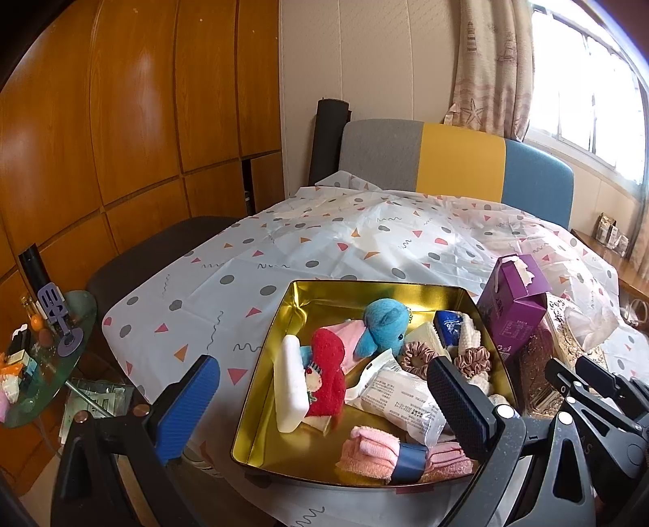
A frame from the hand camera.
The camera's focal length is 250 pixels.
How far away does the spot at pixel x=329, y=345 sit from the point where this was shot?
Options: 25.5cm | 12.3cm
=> 25.5cm
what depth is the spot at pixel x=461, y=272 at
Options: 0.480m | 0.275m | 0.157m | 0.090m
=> 0.480m
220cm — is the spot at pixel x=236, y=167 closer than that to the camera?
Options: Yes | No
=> Yes
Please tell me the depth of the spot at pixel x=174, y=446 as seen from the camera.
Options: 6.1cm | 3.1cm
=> 6.1cm
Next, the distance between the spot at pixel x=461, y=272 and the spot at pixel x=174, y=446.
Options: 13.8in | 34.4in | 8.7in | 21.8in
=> 21.8in
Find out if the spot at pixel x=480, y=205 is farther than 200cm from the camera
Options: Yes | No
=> No
